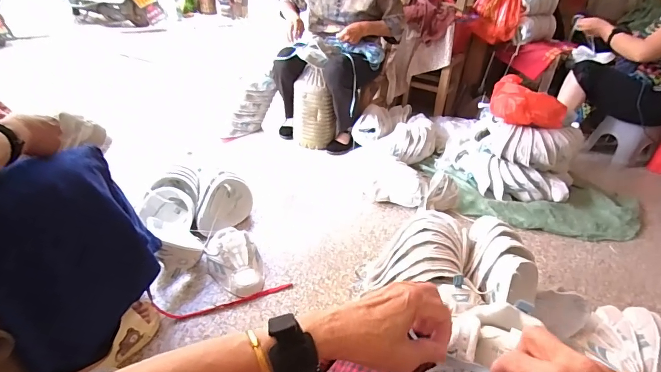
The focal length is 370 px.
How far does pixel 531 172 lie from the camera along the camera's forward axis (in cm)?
137.3

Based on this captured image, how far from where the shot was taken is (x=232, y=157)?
156.4 cm

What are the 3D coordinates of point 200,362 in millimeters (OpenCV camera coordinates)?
(-93, 127, 268)

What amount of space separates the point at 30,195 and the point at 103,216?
119mm

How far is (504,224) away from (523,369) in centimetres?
65.5

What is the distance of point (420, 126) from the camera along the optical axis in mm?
1563

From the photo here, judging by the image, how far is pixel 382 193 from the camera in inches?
53.60

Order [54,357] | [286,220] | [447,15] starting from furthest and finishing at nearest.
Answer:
[447,15] > [286,220] > [54,357]

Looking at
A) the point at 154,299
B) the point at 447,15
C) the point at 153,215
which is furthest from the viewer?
the point at 447,15

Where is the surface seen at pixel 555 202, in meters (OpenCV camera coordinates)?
(0.872, 0.066, 1.390)

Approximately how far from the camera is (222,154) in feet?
5.225

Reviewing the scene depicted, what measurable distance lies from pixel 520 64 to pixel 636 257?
112.1cm

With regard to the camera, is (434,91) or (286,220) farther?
(434,91)

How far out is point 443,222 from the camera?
0.873m

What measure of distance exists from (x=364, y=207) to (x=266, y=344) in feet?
3.574

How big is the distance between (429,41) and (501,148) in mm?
676

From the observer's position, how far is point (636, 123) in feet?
5.124

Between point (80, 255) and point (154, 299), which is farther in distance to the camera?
point (154, 299)

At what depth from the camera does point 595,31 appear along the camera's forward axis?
1.584 m

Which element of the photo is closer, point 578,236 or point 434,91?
point 578,236

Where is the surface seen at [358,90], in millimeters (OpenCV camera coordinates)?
(131, -436, 1674)

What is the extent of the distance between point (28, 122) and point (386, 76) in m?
1.519

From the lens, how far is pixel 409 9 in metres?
1.715
